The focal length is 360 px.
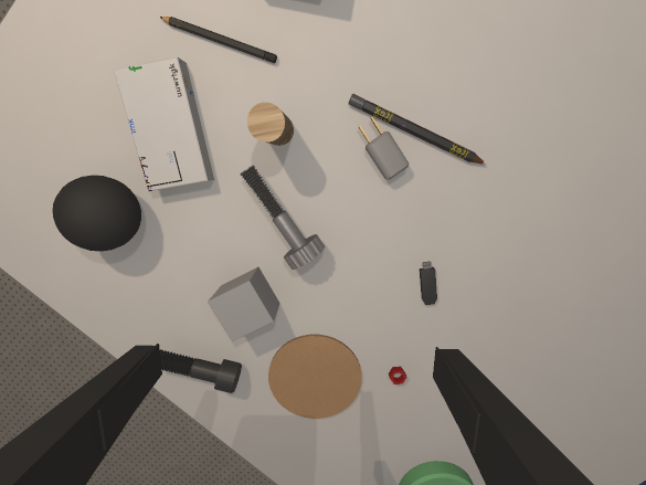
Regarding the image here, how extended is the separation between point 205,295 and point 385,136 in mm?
235

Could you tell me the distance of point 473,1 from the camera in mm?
307

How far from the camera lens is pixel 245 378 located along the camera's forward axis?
1.281ft

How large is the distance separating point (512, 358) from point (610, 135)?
23.3 cm

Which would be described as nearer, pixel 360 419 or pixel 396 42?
pixel 396 42

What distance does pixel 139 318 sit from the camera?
0.376 meters

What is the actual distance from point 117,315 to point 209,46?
0.919ft

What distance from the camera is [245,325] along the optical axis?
0.328 meters

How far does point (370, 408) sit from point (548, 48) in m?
0.388

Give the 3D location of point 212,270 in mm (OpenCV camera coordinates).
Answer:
(-112, 28, 363)

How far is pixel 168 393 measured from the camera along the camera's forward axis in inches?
15.61

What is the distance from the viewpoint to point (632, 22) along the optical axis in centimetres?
30.9

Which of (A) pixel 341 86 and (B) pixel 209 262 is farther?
(B) pixel 209 262

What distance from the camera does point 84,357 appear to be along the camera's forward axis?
136.8cm

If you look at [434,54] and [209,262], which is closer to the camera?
[434,54]

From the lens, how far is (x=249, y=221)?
351 mm

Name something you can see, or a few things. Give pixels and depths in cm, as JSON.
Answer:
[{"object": "box", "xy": [165, 123], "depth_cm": 31.2}, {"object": "plug", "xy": [427, 284], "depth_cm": 35.6}, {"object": "pencil", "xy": [414, 129], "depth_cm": 32.1}, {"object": "cube", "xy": [244, 304], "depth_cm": 32.3}, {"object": "bolt", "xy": [284, 223], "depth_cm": 32.4}, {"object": "charger", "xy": [385, 154], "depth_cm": 31.7}]

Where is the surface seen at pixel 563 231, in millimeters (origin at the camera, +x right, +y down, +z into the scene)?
(233, -10, 349)
